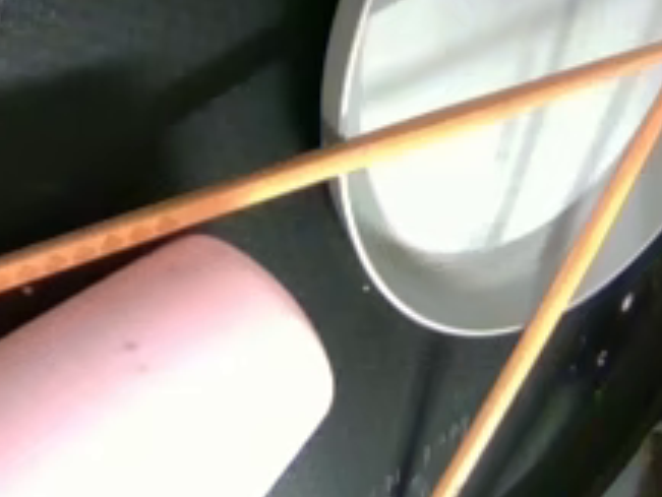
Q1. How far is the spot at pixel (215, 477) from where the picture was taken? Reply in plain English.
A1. The range from the camera to the spot at pixel (215, 477) is 22.5 centimeters.

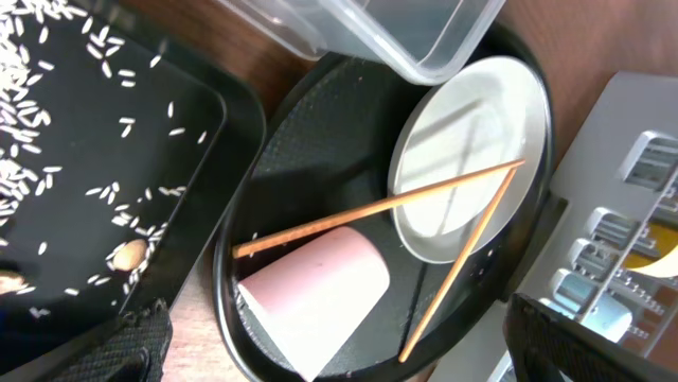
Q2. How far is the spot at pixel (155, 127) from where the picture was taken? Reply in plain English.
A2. The range from the camera to the spot at pixel (155, 127) is 18.1 centimeters.

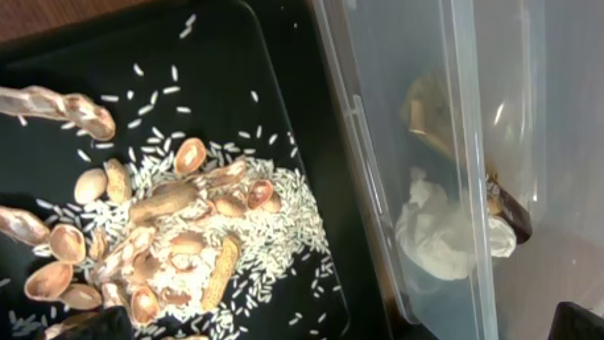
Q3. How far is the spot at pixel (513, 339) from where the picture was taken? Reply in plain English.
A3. The range from the camera to the spot at pixel (513, 339) is 30.6 centimeters.

